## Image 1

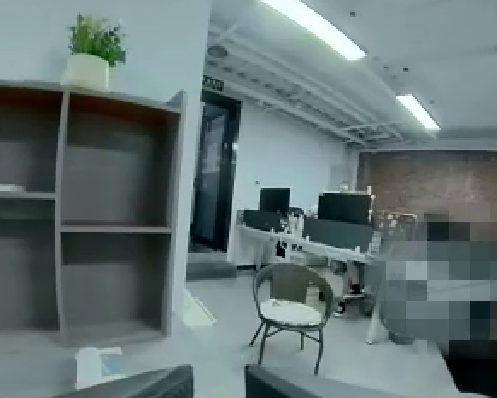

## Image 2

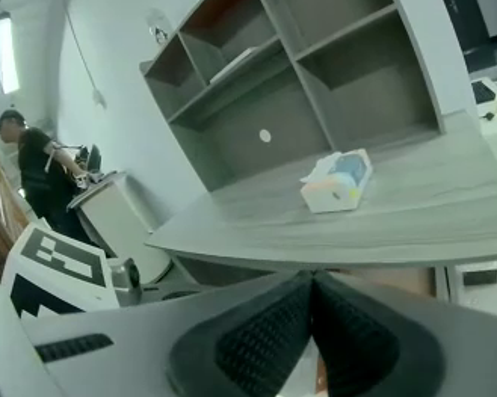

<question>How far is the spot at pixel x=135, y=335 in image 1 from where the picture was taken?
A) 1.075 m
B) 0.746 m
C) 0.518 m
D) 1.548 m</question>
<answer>C</answer>
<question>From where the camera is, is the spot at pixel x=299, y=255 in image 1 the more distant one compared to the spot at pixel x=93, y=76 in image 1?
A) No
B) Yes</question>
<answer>B</answer>
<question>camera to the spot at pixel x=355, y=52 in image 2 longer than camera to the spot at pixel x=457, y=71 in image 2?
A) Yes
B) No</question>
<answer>A</answer>
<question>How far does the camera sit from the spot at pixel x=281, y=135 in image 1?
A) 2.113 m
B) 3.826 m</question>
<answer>B</answer>
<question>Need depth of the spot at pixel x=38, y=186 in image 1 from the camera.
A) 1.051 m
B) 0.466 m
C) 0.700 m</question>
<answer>B</answer>
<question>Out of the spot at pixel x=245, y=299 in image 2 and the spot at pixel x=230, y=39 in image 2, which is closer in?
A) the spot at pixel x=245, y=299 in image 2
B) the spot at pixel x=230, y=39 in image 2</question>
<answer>A</answer>
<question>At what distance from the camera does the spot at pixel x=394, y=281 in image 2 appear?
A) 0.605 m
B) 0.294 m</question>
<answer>B</answer>
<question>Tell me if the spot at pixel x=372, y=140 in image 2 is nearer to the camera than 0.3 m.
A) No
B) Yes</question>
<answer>A</answer>
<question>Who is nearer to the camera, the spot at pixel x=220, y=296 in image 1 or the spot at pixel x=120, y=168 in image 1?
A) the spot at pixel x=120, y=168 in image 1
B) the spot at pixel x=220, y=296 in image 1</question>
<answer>A</answer>
